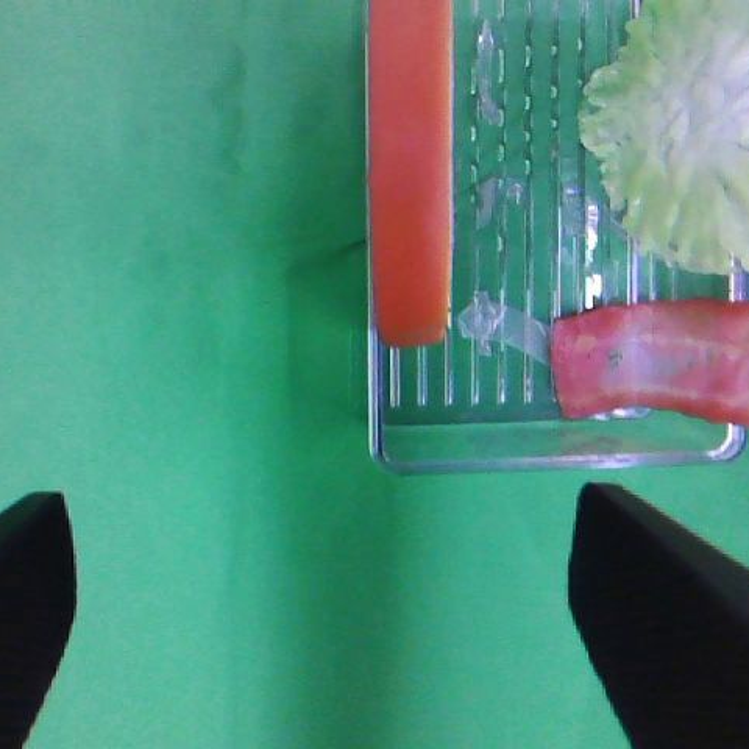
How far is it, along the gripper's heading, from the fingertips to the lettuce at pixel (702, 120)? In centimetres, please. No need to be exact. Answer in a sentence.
Depth-wise, along the approach, the lettuce at pixel (702, 120) lies in front of the fingers by 17 centimetres.
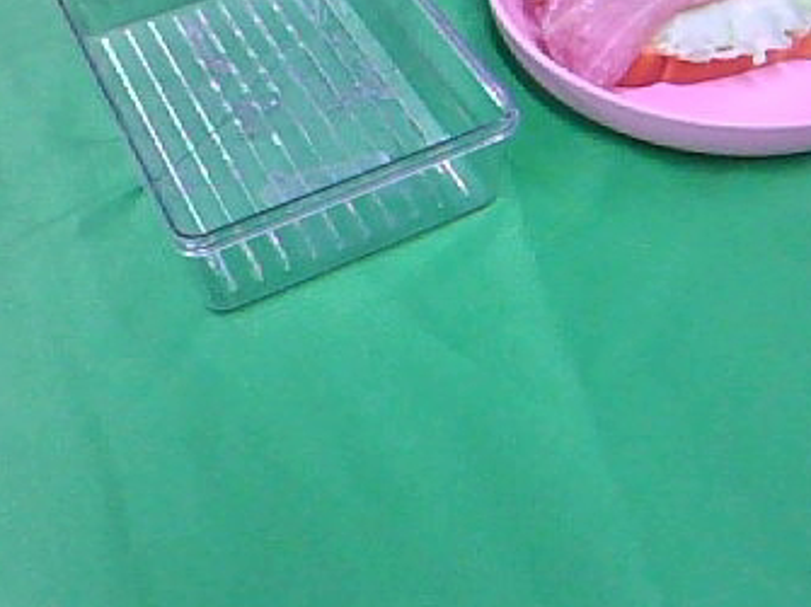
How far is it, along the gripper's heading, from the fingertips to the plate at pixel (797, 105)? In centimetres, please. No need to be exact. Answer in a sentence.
Depth-wise, along the approach, the plate at pixel (797, 105) lies in front of the fingers by 37 centimetres.
